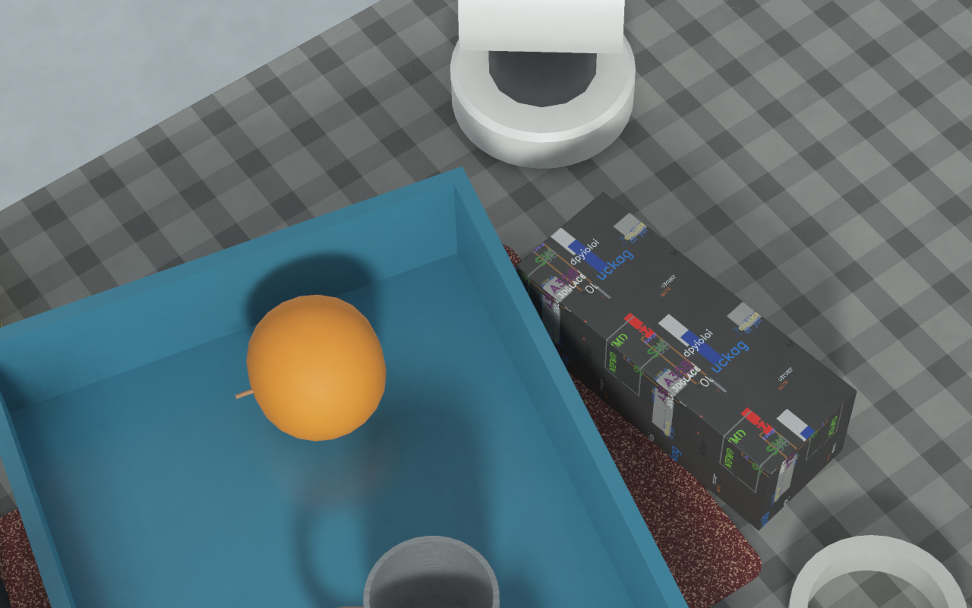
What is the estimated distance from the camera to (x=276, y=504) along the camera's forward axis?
121.1 centimetres

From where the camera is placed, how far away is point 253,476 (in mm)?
1221

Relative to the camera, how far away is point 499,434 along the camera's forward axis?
1232 millimetres

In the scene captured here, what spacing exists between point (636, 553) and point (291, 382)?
0.211 meters

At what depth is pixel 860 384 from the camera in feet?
4.099

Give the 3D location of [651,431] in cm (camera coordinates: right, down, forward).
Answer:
(9.4, 7.2, 122.0)

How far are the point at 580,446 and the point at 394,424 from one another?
0.129 meters

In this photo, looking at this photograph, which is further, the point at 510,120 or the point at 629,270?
the point at 510,120

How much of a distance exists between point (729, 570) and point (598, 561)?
0.238 feet

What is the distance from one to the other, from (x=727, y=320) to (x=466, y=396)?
162 millimetres

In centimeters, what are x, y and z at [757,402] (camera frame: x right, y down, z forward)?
(14.7, 5.3, 116.4)

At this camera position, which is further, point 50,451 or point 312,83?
point 312,83

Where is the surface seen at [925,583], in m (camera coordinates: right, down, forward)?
(0.239, 0.152, 1.167)

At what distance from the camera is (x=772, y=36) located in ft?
4.562

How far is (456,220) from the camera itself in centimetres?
126.9

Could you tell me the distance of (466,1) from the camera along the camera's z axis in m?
1.233

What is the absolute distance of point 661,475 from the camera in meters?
1.218

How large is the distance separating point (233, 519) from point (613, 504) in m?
0.222

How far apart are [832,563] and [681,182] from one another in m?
0.281

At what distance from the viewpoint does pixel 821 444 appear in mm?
1182
